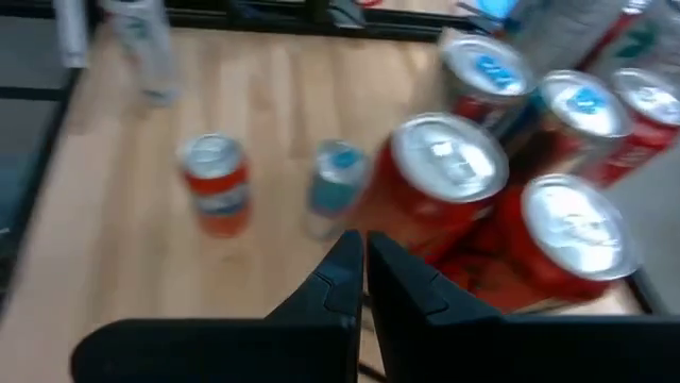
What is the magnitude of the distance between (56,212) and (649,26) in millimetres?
582

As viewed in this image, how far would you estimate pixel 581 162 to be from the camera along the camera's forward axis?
19.3 cm

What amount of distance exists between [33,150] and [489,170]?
20.23 inches

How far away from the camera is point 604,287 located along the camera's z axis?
0.492 ft

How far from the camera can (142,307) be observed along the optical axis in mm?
350

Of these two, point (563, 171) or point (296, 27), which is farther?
point (296, 27)

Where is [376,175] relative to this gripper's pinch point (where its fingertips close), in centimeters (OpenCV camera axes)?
(1.0, -2.6, 7.2)

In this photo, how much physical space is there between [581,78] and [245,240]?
35.0 cm

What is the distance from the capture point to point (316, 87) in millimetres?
565

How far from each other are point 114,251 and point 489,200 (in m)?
0.385

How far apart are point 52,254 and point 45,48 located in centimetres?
34.1

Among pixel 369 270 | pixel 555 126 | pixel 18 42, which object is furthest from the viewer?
pixel 18 42

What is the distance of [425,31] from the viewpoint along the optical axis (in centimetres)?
68.9

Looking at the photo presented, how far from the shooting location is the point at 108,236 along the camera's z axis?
38.2 centimetres

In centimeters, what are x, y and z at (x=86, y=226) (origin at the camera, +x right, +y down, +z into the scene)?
(-28.2, 4.2, 38.4)

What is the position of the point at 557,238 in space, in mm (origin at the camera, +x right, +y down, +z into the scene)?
(100, 23, 156)

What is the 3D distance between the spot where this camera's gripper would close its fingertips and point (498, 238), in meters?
0.089

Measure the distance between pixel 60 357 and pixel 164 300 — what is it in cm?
9.5

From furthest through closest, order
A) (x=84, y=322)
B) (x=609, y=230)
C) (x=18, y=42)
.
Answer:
(x=18, y=42), (x=84, y=322), (x=609, y=230)

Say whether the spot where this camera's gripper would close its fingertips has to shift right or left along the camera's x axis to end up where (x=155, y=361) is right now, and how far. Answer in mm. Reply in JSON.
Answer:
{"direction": "left", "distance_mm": 29}

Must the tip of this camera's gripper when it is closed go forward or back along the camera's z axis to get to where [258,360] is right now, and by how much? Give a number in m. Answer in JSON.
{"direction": "back", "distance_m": 0.075}

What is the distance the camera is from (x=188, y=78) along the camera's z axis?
1.728 ft

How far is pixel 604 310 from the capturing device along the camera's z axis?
17.46 inches

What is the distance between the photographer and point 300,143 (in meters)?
0.499

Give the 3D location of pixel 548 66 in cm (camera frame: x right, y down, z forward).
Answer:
(18.5, -10.7, 30.0)

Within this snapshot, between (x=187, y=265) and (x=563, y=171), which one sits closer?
(x=563, y=171)

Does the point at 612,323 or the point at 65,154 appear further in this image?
the point at 65,154
